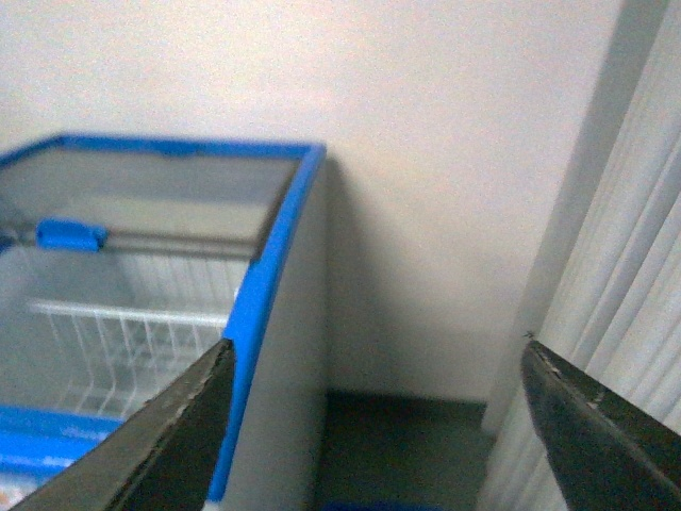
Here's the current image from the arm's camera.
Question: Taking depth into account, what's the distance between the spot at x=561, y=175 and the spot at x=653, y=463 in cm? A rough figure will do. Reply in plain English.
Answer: The estimated distance from the spot at x=653, y=463 to the spot at x=561, y=175 is 77 cm.

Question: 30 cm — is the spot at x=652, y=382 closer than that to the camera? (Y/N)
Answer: N

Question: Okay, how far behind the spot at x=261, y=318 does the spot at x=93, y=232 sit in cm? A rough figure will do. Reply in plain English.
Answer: The range offset of the spot at x=93, y=232 beyond the spot at x=261, y=318 is 9 cm.

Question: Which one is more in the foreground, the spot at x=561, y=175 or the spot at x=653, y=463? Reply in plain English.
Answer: Depth-wise, of the spot at x=561, y=175 and the spot at x=653, y=463, the nearer is the spot at x=653, y=463.

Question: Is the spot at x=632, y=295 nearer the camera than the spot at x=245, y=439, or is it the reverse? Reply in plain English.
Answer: In the depth comparison of the spot at x=632, y=295 and the spot at x=245, y=439, the closer one is the spot at x=245, y=439.

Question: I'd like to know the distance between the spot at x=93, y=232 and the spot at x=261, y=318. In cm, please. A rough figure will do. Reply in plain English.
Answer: The spot at x=93, y=232 and the spot at x=261, y=318 sit about 25 cm from each other.

